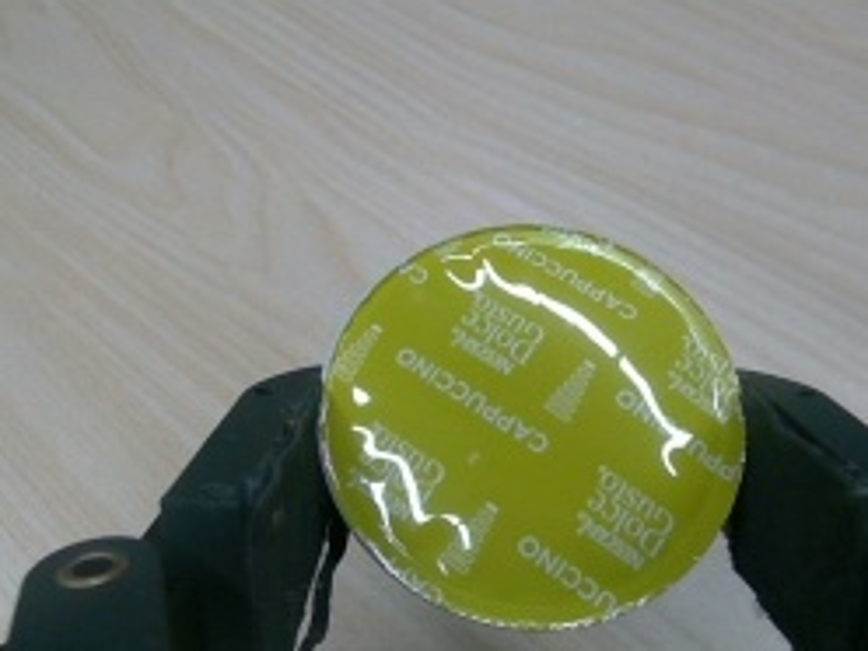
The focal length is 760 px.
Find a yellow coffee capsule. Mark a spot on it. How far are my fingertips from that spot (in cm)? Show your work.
Where the fingertips would meet: pixel (520, 418), depth ~ 11.2 cm
Yellow coffee capsule: pixel (530, 435), depth ~ 8.7 cm
Forward = object depth - fingertip depth = 8.7 - 11.2 = -2.5 cm
Right of the fingertips ~ -0.1 cm
Down from the fingertips ~ 0.1 cm
Total distance = sqrt(forward**2 + right**2 + down**2) = sqrt((-2.5)**2 + (-0.1)**2 + 0.1**2) = 2.5 cm
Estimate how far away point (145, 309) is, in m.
0.204
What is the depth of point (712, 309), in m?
0.194
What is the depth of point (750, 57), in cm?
24.5
